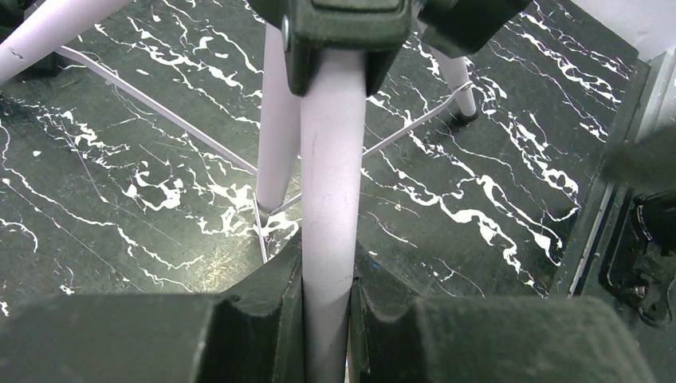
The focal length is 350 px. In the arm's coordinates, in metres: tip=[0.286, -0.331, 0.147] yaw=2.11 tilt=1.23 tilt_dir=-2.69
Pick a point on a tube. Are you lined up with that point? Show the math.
Tube: at (332, 199)
Spot straight below the gripper: (289, 272)
Offset right in the image ≈ -0.016 m, after correcting for the viewing angle (in raw pixels, the point is right of the landing spot)
Offset up in the image ≈ -0.010 m, after correcting for the viewing angle (in raw pixels, the point is above the landing spot)
Image right, in the arm's axes = (cos(yaw), sin(yaw)) = (cos(2.11), sin(2.11)) = (-0.513, 0.858)
Image up, in the arm's axes = (-sin(yaw), cos(yaw)) = (-0.858, -0.513)
Move = offset right * image right + offset up * image up = -0.016 * (-0.513, 0.858) + (-0.010) * (-0.858, -0.513) = (0.017, -0.009) m
Goal = tip + move = (0.286, -0.331) + (0.017, -0.009) = (0.303, -0.340) m
Length of the move = sqrt(0.017^2 + (-0.009)^2) = 0.019 m
Lined up (within 0.02 m)? 0.019 < 0.02, so yes
